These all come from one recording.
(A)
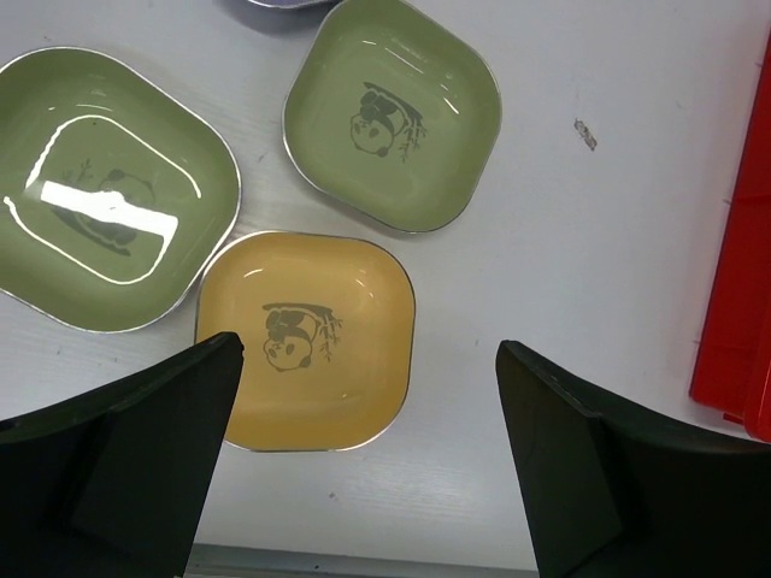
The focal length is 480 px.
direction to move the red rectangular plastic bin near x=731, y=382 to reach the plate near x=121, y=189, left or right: left
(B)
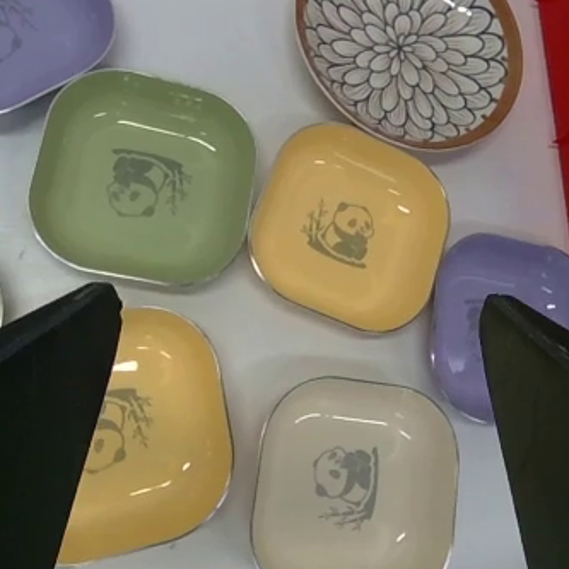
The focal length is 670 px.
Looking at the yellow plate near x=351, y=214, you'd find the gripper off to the left in this shot.
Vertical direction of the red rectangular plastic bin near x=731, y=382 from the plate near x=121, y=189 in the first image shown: down
